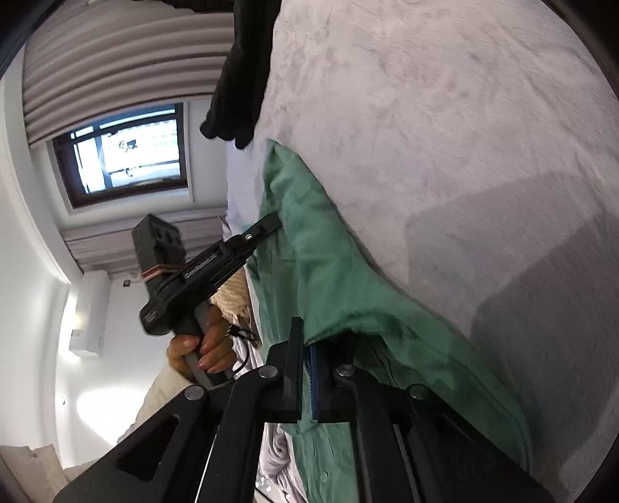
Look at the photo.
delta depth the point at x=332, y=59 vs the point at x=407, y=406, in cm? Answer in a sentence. The point at x=332, y=59 is farther by 5.2 centimeters.
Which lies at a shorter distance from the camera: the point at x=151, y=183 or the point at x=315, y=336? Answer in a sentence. The point at x=315, y=336 is closer to the camera.
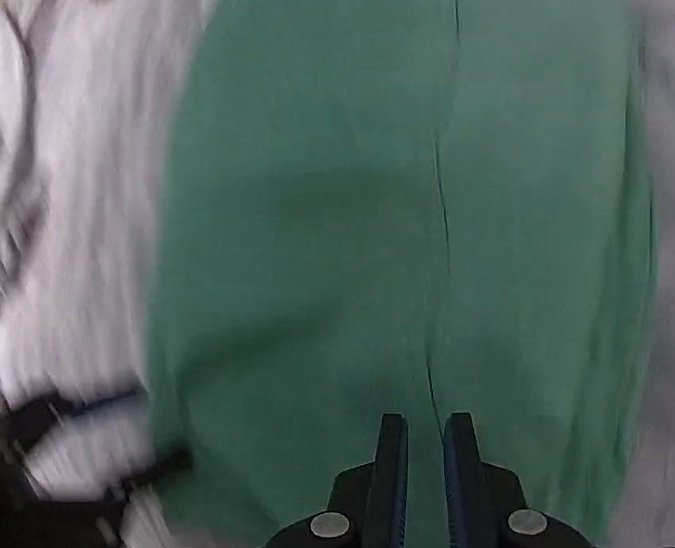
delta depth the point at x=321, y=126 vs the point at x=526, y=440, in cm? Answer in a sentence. The point at x=321, y=126 is farther by 5.1 centimeters.
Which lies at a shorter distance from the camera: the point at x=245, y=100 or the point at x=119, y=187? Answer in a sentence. The point at x=245, y=100 is closer to the camera.
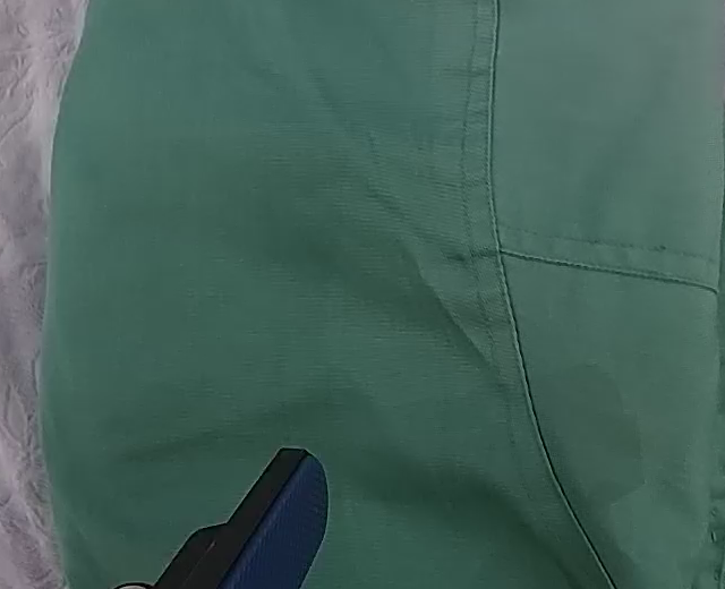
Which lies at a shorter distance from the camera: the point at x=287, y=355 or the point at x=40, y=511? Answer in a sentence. The point at x=287, y=355 is closer to the camera.
